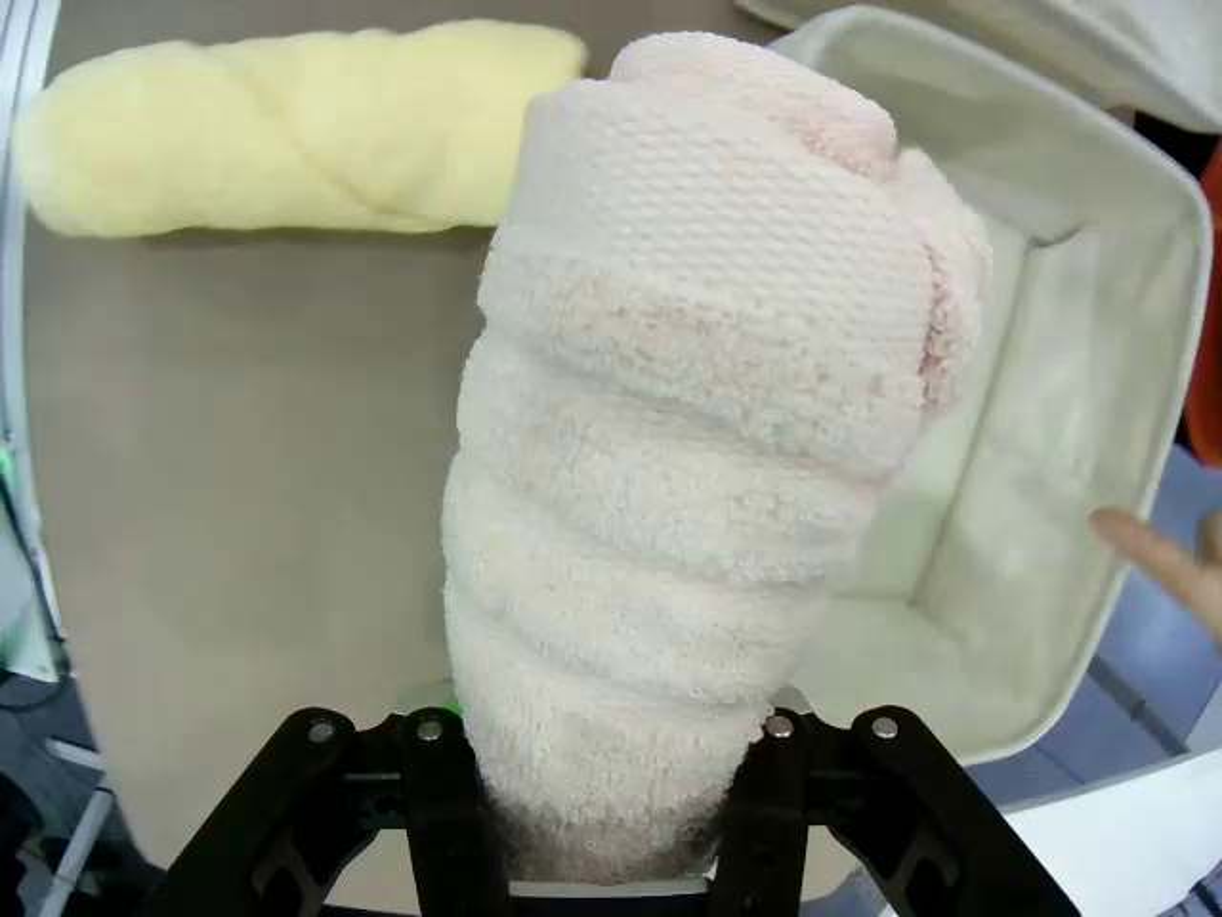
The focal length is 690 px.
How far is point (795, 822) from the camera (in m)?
0.085
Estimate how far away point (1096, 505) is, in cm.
27.7
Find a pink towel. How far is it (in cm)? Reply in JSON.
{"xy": [732, 291], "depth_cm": 7.3}
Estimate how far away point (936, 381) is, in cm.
8.3
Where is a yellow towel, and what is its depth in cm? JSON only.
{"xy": [388, 132], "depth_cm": 20.1}
